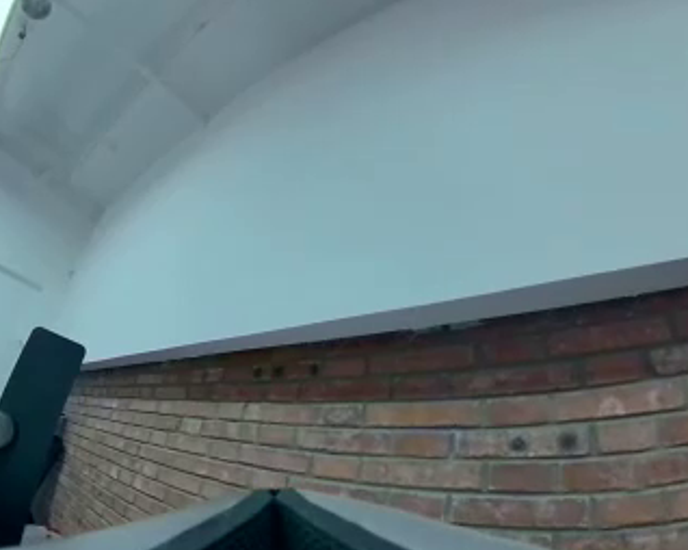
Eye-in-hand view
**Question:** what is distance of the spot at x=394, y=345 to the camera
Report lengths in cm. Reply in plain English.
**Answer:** That's 72 cm.

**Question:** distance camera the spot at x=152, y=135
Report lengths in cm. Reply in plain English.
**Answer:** About 211 cm from the camera.

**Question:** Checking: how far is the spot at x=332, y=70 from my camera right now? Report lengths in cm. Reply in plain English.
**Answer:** I'd say 136 cm.

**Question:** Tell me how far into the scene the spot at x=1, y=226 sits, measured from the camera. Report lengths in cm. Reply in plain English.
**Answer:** It's roughly 188 cm from the lens.

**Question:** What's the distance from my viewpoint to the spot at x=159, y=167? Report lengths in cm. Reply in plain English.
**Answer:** Somewhere near 218 cm.

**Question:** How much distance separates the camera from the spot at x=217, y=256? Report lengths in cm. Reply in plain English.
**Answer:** Around 104 cm.

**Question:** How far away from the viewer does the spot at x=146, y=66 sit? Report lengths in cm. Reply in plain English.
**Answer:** Somewhere near 166 cm.

